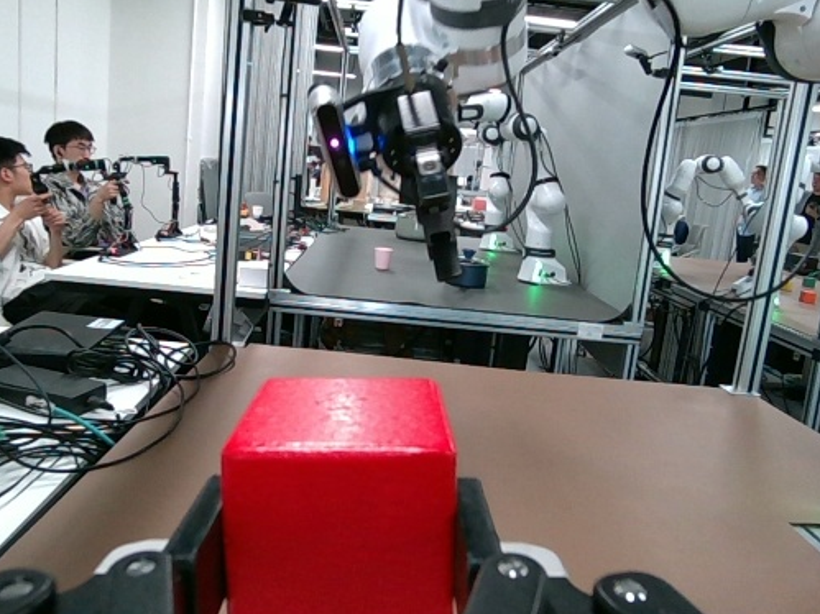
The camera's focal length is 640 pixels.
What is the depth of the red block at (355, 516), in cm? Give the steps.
True size ~ 5.0 cm
Endpoints: (222, 516), (454, 516)
Apparent size = 454 - 222 = 232 px
Depth = focal length * true size / apparent size = 640 * 5.0 / 232 = 13.8 cm
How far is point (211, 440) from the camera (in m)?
0.950
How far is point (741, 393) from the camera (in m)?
1.433
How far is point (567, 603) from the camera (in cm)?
11.1
